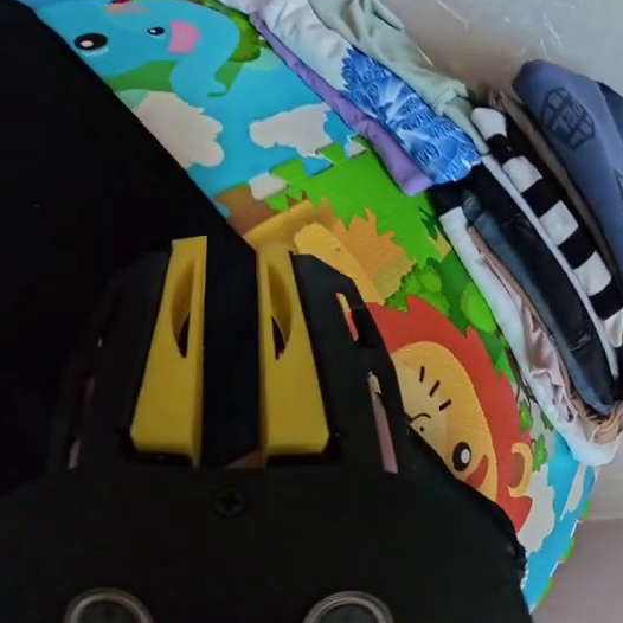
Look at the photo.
Q: Give me the direct distance from the point at (287, 231) to the point at (119, 250). I need it in m.
A: 0.215 m.
Q: What is the depth value of the point at (173, 55)? I need it in m.
A: 0.426 m.
Q: For the point at (72, 223) and the point at (301, 210), which is farther from the camera?
A: The point at (301, 210).
Q: Distance of the point at (42, 218) from the lens? I need it in m.
A: 0.264 m.
Q: How far away from the viewer does the point at (119, 250) sit? I need it in m.
A: 0.294 m.
Q: What's the distance from my viewpoint to the point at (12, 301)? I need it in m.
A: 0.236 m.
Q: Estimate depth: the point at (287, 231). I need it in m.
A: 0.427 m.
